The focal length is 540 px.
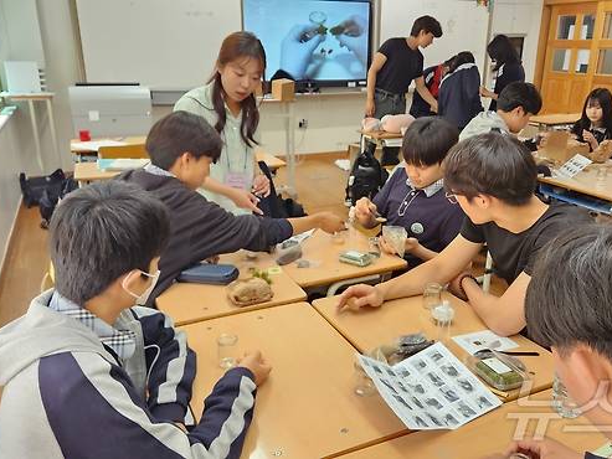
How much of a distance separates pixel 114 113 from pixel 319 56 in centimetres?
291

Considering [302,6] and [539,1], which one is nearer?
[302,6]

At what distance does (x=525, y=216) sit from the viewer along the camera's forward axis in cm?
171

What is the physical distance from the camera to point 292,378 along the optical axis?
1.40 m

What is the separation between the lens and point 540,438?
1.15 m

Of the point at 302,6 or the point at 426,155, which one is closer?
the point at 426,155

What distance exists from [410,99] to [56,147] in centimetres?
463

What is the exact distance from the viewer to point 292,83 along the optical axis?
18.2ft

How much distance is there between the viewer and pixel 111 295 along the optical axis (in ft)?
3.58

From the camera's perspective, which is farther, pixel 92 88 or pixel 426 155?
pixel 92 88

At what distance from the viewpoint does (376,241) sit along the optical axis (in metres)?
2.46

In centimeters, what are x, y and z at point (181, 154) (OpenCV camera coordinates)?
(-47, -29, 206)

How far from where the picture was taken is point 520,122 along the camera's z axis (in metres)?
3.63

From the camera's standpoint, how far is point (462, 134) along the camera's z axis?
3.45 metres

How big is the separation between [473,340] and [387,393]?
48cm

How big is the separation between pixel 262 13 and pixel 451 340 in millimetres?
5884

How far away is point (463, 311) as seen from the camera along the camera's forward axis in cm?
177

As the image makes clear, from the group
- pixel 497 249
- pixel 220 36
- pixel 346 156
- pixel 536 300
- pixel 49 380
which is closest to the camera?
pixel 536 300

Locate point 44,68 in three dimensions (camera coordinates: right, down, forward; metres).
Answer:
(-2.76, -1.70, 5.78)

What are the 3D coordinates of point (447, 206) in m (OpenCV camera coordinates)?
(0.68, -0.11, 2.52)

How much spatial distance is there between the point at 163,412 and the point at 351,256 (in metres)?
1.18

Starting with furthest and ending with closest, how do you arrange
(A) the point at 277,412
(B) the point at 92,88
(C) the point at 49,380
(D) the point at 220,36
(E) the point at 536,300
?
(D) the point at 220,36
(B) the point at 92,88
(A) the point at 277,412
(C) the point at 49,380
(E) the point at 536,300

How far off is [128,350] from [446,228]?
5.65 ft
